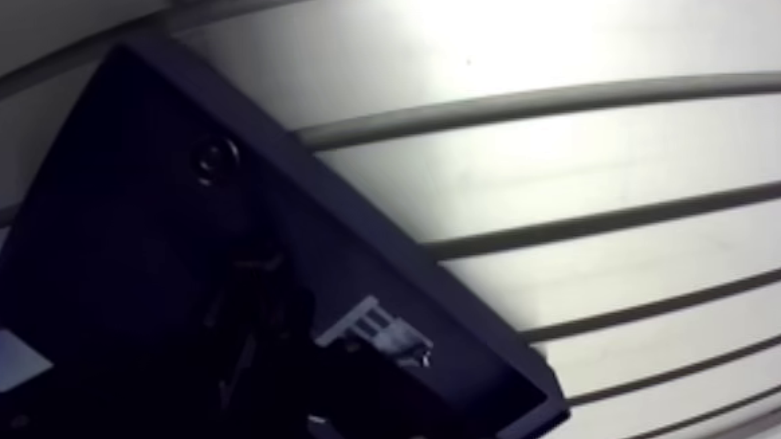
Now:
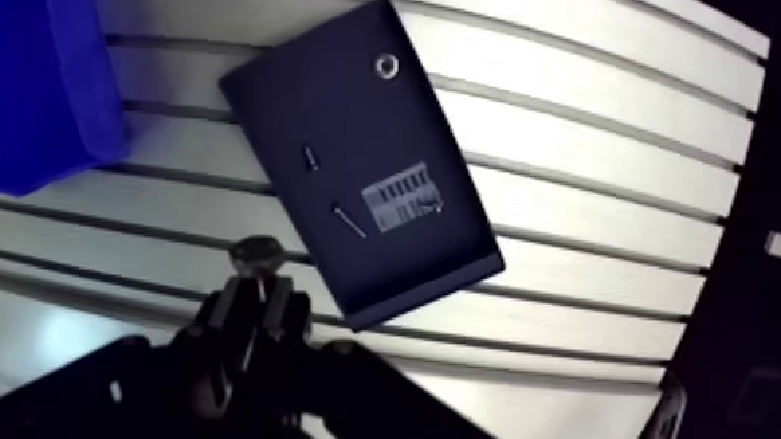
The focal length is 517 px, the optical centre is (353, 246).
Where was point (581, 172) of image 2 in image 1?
[674, 191]
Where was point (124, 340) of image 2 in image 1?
moved
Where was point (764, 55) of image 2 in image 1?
out of view
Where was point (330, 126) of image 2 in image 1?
[182, 291]
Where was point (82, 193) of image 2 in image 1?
out of view
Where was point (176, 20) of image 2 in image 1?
out of view
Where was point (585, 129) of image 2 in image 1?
[666, 110]
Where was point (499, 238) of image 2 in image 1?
[550, 345]
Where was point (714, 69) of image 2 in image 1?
out of view
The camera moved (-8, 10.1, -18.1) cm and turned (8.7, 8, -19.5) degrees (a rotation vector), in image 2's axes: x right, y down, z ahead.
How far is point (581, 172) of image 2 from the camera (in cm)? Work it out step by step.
In image 1: (674, 191)
Lens distortion: too large to triangulate
Depth by eye: about 36.6 cm
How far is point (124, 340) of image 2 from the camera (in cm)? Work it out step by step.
In image 1: it moved, so can't triangulate
Depth by eye: about 12.8 cm
